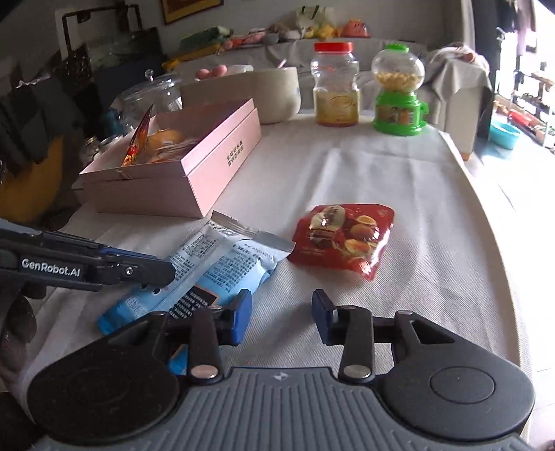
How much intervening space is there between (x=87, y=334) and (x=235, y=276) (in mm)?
143

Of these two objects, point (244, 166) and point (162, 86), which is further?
point (162, 86)

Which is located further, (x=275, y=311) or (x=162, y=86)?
(x=162, y=86)

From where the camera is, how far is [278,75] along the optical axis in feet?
1.26

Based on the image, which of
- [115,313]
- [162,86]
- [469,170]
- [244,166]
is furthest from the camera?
[469,170]

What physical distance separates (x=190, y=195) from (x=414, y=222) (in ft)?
0.70

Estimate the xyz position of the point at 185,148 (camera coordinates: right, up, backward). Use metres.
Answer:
(-0.143, 0.129, -0.353)

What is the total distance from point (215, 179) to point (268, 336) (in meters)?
0.18

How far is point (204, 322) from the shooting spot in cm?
8.3

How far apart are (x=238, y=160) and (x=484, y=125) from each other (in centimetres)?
216.6

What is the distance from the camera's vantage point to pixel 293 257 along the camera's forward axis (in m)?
0.20

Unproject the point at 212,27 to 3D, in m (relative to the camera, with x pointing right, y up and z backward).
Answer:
(-0.595, 1.796, -1.643)

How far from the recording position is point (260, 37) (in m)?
1.65

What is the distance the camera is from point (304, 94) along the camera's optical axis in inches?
52.91

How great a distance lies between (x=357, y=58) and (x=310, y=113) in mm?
1638

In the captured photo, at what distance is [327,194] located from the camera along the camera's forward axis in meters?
0.26

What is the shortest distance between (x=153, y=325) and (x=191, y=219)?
19.2 centimetres

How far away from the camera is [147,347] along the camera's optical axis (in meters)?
0.06

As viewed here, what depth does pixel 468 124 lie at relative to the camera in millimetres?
1162

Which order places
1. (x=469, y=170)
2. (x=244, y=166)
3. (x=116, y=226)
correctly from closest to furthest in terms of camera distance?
1. (x=116, y=226)
2. (x=244, y=166)
3. (x=469, y=170)

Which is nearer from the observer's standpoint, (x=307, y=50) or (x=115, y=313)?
(x=115, y=313)

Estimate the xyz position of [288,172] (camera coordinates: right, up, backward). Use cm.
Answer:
(0.9, 7.4, -30.2)

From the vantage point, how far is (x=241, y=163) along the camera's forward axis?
32.7 centimetres
